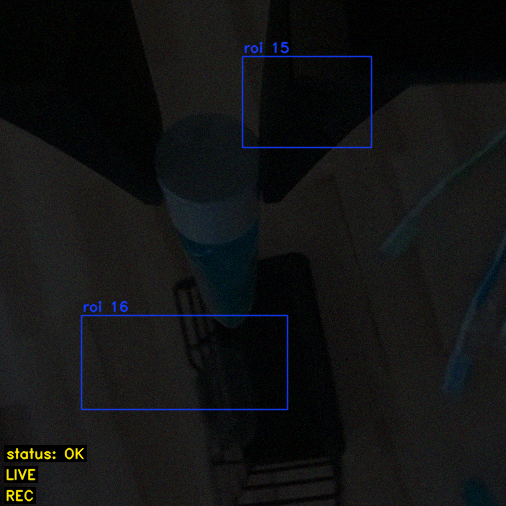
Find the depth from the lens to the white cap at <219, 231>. Depth: 10.1 cm.
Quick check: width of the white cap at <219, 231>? The white cap at <219, 231>: about 2.0 cm.
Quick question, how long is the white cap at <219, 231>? Roughly 2.8 cm at its longest.
